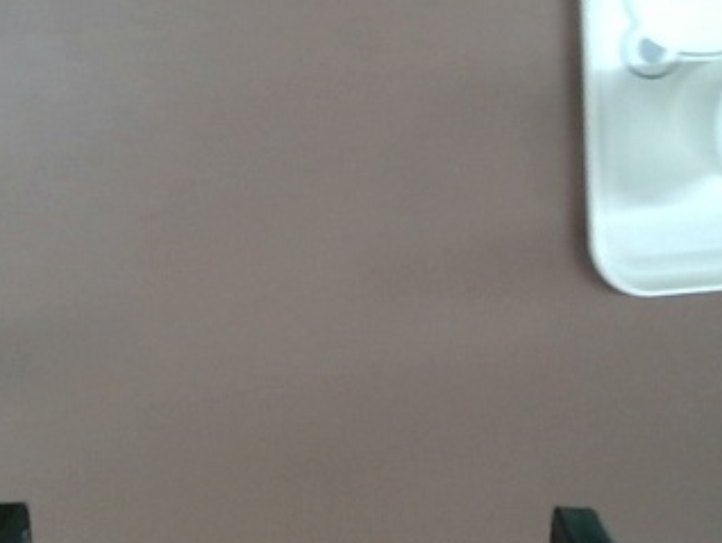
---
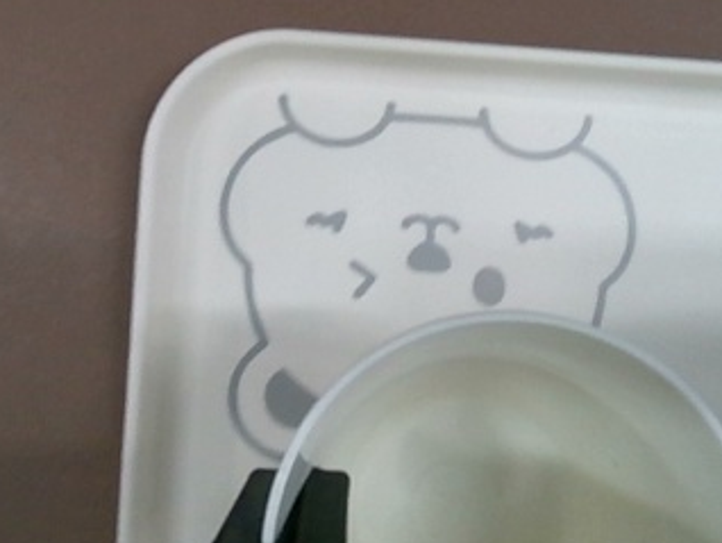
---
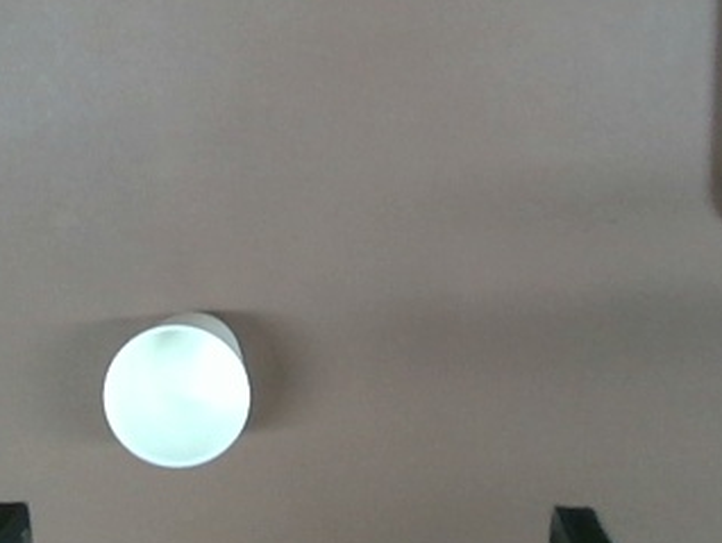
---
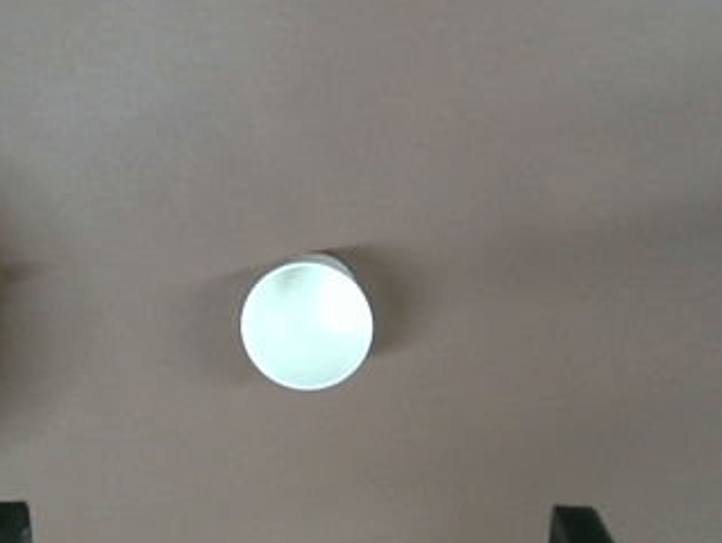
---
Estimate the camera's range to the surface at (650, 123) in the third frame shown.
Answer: 54.6 centimetres
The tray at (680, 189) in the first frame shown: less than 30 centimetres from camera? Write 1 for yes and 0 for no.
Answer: 0
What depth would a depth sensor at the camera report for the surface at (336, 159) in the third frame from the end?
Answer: 21.5 centimetres
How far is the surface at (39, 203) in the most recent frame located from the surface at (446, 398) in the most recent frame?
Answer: 30.6 centimetres
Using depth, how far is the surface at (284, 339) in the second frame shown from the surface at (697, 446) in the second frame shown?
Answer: 9.7 centimetres
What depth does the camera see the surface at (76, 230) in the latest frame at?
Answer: 59.0 centimetres
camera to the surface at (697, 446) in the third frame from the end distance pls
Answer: 16.5 centimetres
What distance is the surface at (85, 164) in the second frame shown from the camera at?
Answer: 21.7 centimetres
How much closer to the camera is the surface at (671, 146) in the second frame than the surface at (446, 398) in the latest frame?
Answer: 39.0 centimetres
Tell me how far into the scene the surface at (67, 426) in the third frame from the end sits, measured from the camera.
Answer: 21.8 centimetres
